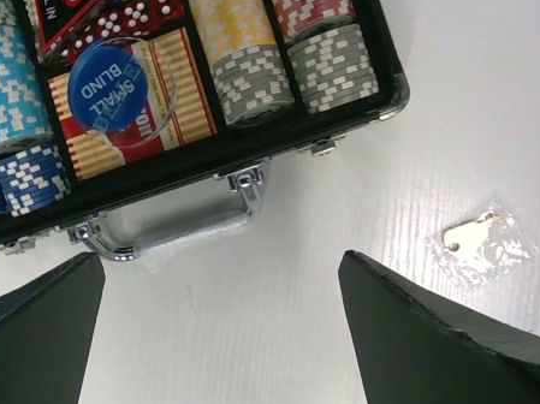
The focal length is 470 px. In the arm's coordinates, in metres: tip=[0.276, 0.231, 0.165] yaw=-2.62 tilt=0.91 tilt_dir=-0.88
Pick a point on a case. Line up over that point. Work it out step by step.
Case: pixel (235, 154)
Spot straight below the gripper: (273, 238)
Offset right in the picture ≈ -0.017 m
Offset up in the picture ≈ 0.049 m
Picture right, in the arm's axes = (cos(yaw), sin(yaw)) = (cos(-2.62), sin(-2.62)) = (-0.867, -0.498)
Picture up, in the arm's axes = (-sin(yaw), cos(yaw)) = (0.498, -0.867)
Move = offset right · picture right + offset up · picture up = -0.017 · (-0.867, -0.498) + 0.049 · (0.498, -0.867) = (0.039, -0.034) m
Goal = tip + move = (0.276, 0.231) + (0.039, -0.034) = (0.315, 0.197) m
Distance to move = √(0.039² + (-0.034)²) = 0.052 m
Already lined up (within 0.02 m)? 0.052 ≥ 0.02, so no
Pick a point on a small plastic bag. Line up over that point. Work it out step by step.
Small plastic bag: pixel (480, 249)
Spot straight below the gripper: (273, 238)
Offset right in the picture ≈ 0.120 m
Offset up in the picture ≈ -0.006 m
Picture right, in the arm's axes = (cos(yaw), sin(yaw)) = (cos(-2.62), sin(-2.62)) = (-0.867, -0.498)
Picture up, in the arm's axes = (-sin(yaw), cos(yaw)) = (0.498, -0.867)
Move = offset right · picture right + offset up · picture up = 0.120 · (-0.867, -0.498) + (-0.006) · (0.498, -0.867) = (-0.107, -0.055) m
Goal = tip + move = (0.276, 0.231) + (-0.107, -0.055) = (0.169, 0.176) m
Distance to move = √((-0.107)² + (-0.055)²) = 0.120 m
Already lined up (within 0.02 m)? 0.120 ≥ 0.02, so no
